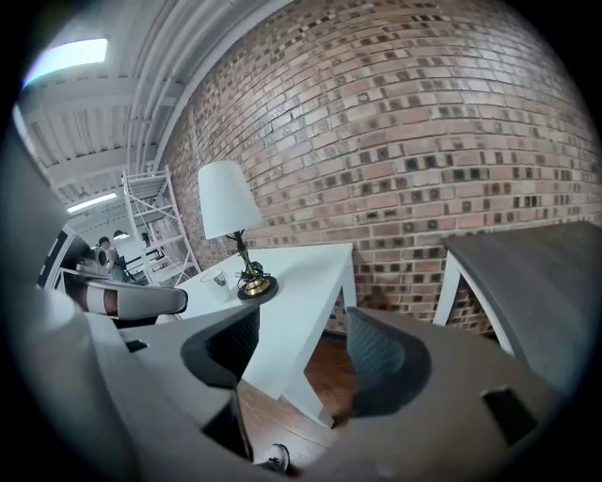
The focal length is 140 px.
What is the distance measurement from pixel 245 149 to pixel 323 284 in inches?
33.41

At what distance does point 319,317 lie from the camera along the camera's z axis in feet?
0.921

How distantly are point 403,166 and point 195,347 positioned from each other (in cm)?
65.0

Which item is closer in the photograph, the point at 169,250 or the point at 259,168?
the point at 259,168

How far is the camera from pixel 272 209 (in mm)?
786

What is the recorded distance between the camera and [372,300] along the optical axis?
67.1 cm

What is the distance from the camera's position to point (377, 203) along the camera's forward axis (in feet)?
1.717

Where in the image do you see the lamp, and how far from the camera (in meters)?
(228, 203), 0.294 meters

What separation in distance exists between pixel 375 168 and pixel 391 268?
1.447 ft

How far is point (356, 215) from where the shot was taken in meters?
0.581

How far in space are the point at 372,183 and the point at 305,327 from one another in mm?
542

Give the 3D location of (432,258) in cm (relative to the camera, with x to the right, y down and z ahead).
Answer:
(55.3, 8.6, 47.2)

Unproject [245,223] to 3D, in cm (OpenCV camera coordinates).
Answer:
(-13.1, -3.4, 31.2)

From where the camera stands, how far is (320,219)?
26.34 inches

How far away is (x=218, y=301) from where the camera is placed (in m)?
0.393

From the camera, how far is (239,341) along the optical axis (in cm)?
6.3

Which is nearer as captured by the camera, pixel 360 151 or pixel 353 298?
pixel 360 151

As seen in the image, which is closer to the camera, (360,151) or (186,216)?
(360,151)
